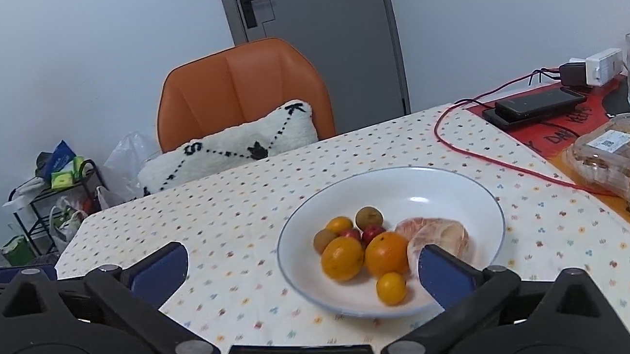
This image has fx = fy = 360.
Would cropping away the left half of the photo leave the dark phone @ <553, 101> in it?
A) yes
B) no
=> A
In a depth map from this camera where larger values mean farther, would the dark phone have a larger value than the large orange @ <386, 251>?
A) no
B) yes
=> B
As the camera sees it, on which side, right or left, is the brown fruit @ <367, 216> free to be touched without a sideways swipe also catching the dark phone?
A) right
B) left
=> B
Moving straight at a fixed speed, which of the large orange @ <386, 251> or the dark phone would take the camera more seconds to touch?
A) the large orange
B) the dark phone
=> B
